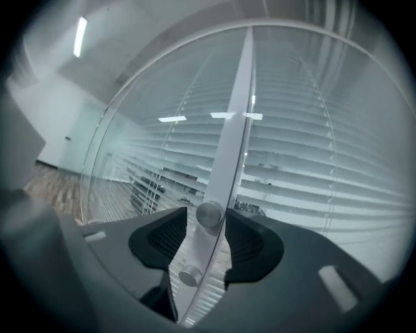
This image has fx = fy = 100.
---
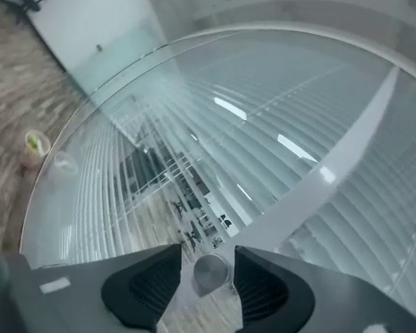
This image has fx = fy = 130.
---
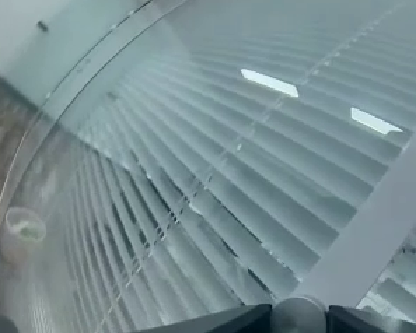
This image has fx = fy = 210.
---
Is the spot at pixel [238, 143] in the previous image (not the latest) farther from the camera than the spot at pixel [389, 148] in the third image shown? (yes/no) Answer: Yes
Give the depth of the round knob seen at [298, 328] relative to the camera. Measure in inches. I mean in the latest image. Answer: 3.0
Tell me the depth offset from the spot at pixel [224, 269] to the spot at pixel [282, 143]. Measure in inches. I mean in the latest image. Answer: 1.2
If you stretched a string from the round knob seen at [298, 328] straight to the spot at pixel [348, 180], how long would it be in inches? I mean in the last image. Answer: 4.3
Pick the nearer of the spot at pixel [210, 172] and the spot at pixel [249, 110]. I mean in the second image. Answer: spot at pixel [210, 172]
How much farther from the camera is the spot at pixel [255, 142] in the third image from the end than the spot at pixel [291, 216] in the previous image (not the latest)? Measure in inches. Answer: 0.8
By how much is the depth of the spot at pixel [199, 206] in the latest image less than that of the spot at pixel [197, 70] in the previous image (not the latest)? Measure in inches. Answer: 10.0
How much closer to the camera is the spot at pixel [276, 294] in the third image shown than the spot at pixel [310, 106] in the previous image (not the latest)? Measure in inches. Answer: 3.3
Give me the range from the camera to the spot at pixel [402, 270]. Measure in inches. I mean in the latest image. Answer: 3.0
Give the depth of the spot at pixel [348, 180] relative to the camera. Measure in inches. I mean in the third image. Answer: 5.2
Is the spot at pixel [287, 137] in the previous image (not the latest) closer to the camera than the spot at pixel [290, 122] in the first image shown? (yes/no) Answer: No
